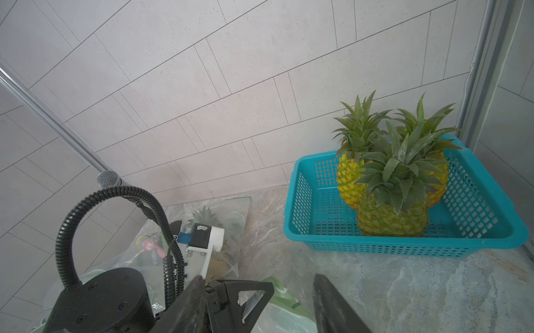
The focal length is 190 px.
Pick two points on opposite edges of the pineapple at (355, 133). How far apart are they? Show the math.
Physical size ≈ 20.5 cm
Opposite edges: (338, 188), (367, 98)
Apparent size = √((367 - 338)² + (188 - 98)²) = 95 px
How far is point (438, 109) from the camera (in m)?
0.444
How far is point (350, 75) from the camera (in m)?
0.436
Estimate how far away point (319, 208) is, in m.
0.536
